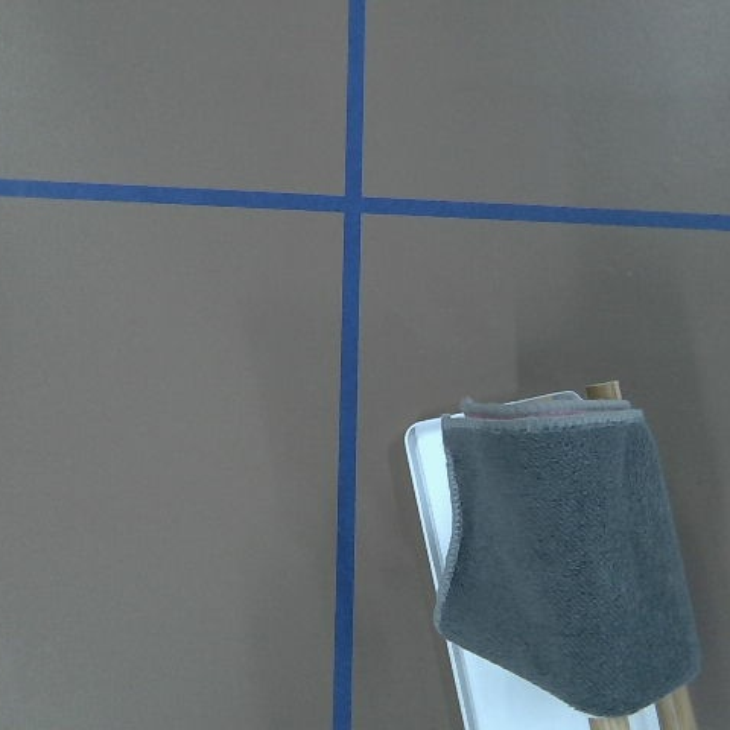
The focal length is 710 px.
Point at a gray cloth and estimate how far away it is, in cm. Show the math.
Pixel: (564, 589)
Edges: (447, 558), (680, 558)
Size in pixels = 680 - 447 = 233 px
Actual size ~ 9.6 cm
Depth = focal length * actual size / size in pixels = 710 * 9.6 / 233 = 29.3 cm
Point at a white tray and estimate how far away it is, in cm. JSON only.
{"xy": [496, 700], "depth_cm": 38.5}
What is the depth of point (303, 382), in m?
0.39
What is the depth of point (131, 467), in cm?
38.1
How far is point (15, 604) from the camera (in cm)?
37.0
